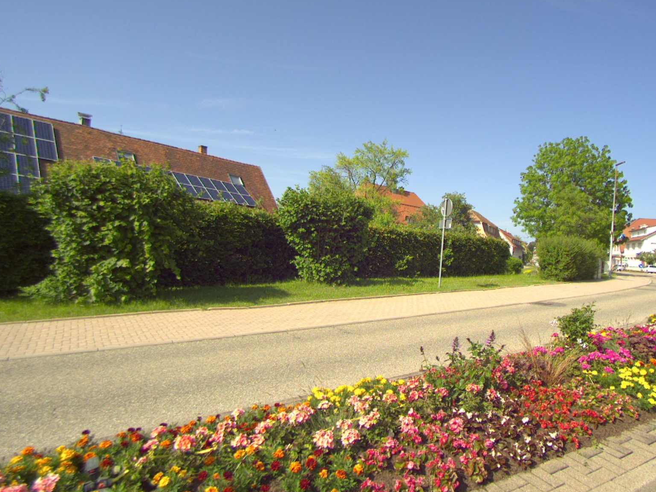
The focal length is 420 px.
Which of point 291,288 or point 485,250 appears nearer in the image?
point 291,288

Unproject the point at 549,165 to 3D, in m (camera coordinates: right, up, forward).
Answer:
(18.70, 6.52, 34.12)

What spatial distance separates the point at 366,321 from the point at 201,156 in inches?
1195

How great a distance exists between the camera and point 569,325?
438 centimetres

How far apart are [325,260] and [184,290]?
4109mm

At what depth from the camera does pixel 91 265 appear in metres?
8.85

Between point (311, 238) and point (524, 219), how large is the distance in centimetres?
2712

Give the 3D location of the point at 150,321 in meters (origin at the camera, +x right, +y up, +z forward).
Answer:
(-3.27, -1.35, 8.04)

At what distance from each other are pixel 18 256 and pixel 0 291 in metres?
0.83

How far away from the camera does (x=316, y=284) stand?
12736 mm

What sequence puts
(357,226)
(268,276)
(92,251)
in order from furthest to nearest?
(268,276) → (357,226) → (92,251)

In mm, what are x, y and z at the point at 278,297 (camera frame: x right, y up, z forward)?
(-1226, -1264, 10809)

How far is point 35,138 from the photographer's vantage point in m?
26.9

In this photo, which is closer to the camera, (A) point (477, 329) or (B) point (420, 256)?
(A) point (477, 329)

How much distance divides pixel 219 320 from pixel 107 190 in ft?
11.2

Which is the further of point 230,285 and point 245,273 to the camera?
point 245,273

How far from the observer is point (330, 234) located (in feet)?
41.7

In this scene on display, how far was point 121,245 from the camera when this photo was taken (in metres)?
9.24

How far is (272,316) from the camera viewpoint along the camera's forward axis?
29.1 ft

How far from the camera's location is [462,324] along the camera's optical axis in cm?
828

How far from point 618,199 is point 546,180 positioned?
19.7ft

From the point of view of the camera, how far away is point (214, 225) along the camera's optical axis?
12558 mm

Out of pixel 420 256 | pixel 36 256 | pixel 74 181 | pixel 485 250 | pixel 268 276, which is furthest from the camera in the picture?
pixel 485 250
